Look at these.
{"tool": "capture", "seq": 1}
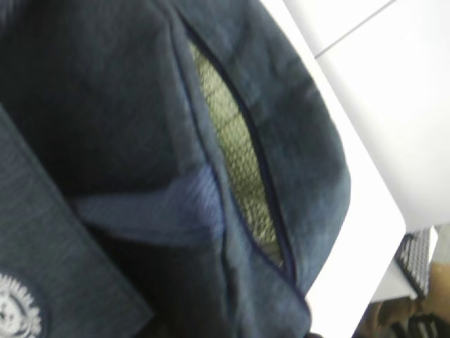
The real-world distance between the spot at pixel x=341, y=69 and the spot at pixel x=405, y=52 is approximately 7.8cm.
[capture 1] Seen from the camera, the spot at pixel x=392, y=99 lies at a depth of 45.1cm.
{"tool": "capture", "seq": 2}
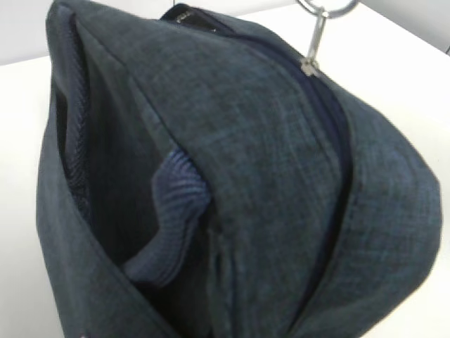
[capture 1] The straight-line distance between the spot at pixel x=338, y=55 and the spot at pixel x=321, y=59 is 2.3cm.
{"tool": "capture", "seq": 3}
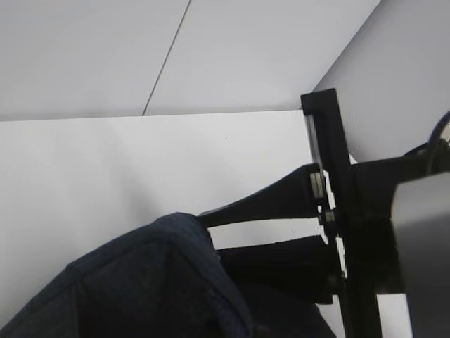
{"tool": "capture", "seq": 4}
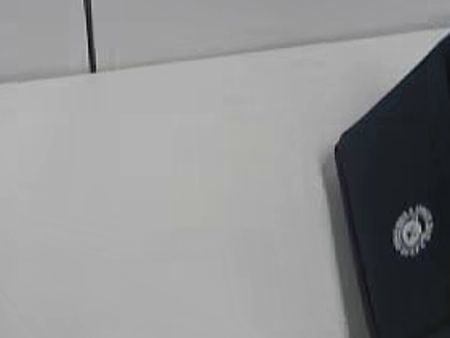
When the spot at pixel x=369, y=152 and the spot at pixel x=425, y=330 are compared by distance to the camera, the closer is the spot at pixel x=425, y=330.
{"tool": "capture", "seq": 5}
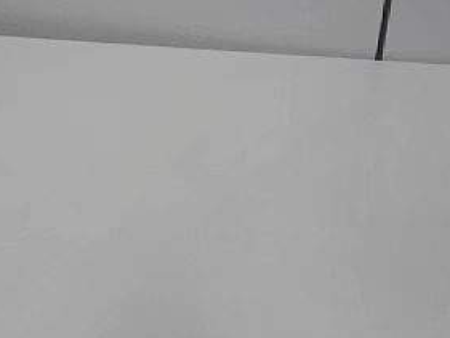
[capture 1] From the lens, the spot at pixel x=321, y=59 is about 46.9cm away.
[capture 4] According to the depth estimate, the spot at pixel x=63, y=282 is 60.9cm from the camera.
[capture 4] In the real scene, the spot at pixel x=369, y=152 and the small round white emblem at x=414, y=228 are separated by 9.5cm, point to point.
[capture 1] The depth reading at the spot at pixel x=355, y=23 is 42.5cm.
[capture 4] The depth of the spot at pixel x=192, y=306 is 59.2cm.
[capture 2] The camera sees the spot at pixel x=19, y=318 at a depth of 29.0cm.
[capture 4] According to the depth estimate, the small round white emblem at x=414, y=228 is 53.7cm from the camera.
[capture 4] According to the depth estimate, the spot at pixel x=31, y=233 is 64.1cm from the camera.
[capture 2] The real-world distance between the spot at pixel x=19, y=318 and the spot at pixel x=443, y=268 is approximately 38.9cm.
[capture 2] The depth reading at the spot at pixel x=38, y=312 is 29.5cm.
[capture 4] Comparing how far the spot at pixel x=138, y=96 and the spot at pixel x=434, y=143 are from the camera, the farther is the spot at pixel x=138, y=96.
